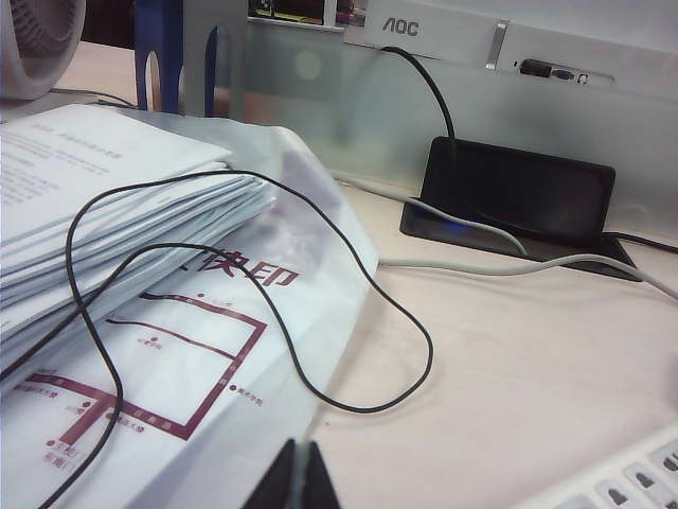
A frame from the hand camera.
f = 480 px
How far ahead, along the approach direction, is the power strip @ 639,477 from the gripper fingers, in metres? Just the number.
0.098
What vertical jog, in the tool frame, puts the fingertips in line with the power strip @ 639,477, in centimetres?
down by 14.0
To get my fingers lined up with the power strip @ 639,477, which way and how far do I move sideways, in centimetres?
right by 15.8
